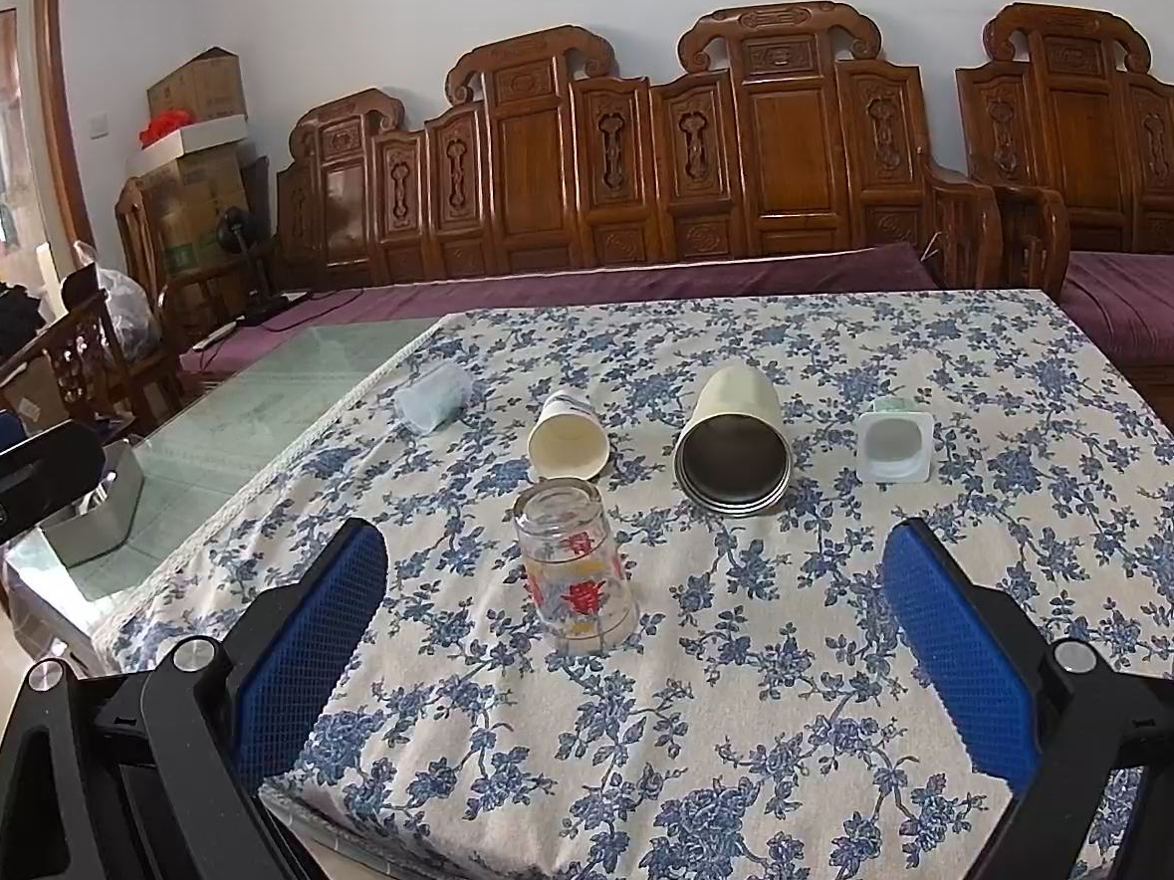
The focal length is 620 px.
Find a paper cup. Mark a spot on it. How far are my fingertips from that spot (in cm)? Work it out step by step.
Where the fingertips would meet: pixel (640, 524), depth ≈ 12.9 cm
Paper cup: pixel (569, 441), depth ≈ 54.0 cm
Ahead = object depth − fingertip depth = 54.0 − 12.9 = 41.1 cm
Right of the fingertips ≈ -6.0 cm
Down from the fingertips ≈ 4.0 cm
Straight-line distance = √(ahead² + right² + down²) = √(41.1² + (-6.0)² + 4.0²) = 41.7 cm
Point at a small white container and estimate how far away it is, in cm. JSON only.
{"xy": [895, 437], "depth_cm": 46.6}
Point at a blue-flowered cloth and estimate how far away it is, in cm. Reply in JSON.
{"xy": [763, 773], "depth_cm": 26.6}
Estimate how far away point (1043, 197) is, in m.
0.836
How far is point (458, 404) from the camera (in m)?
0.700
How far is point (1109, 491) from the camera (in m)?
0.393
